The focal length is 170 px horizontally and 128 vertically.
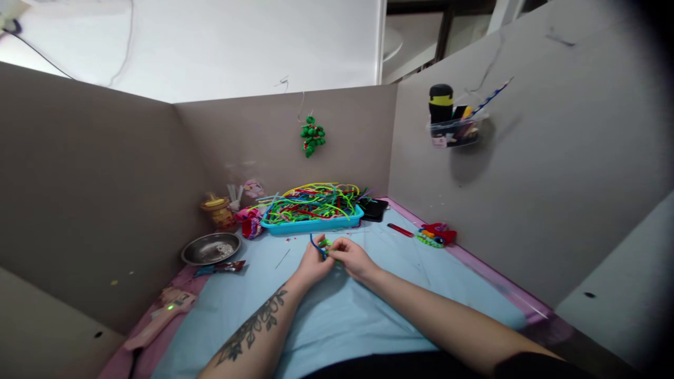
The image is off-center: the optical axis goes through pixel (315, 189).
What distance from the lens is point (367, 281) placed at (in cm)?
33.3

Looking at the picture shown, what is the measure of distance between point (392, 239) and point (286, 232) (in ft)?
1.147

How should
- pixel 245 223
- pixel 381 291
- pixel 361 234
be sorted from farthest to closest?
pixel 245 223 → pixel 361 234 → pixel 381 291

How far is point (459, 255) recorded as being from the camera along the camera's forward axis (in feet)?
1.440

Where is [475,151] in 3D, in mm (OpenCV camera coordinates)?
(354, -112, 367)

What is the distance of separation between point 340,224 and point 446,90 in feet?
1.693

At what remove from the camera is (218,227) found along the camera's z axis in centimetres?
60.9

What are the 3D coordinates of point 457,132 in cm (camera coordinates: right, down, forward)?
(29.0, -15.5, 33.9)

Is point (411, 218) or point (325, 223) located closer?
point (325, 223)

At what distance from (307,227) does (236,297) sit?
293mm

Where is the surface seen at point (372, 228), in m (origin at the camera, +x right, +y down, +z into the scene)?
(0.198, 0.181, 0.572)

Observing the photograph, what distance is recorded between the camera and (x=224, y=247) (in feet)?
1.788

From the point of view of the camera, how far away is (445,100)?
30.0 centimetres

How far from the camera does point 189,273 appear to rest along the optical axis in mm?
447

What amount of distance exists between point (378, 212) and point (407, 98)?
552 mm

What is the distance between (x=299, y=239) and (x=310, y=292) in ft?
0.712

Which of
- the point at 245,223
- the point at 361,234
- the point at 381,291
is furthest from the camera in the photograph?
the point at 245,223

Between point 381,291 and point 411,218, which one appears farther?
point 411,218

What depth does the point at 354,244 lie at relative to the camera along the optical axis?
388mm

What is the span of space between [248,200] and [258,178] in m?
0.144

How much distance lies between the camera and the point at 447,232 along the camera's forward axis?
0.471 meters

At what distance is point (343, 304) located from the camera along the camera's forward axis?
33.0 cm
